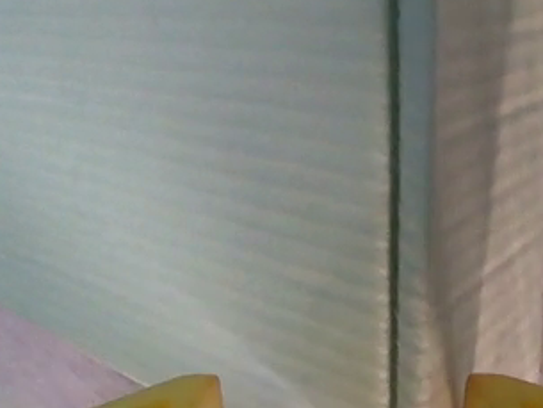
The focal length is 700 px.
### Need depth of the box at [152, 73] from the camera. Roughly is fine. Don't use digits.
One hundred nineteen millimetres

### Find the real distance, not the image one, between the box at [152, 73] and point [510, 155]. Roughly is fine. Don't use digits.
Sixty millimetres

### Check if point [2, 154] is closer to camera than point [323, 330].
No

